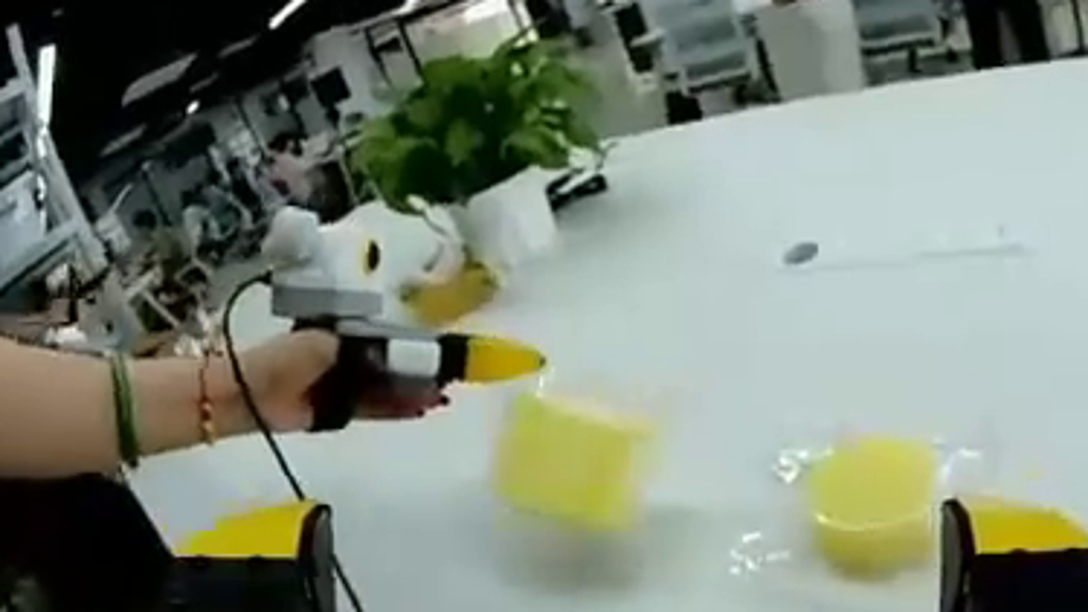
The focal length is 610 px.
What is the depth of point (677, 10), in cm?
373.4
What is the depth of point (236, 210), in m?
4.991
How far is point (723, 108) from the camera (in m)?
3.837
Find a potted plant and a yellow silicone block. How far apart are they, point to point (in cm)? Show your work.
Potted plant: at (468, 143), depth ≈ 74.5 cm
Yellow silicone block: at (874, 485), depth ≈ 29.6 cm
Difference across the image ≈ 42.7 cm
Depth difference = 74.5 − 29.6 = 44.9 cm
Total distance = √(difference across the image² + depth difference²) = √(42.7² + 44.9²) = 62.0 cm
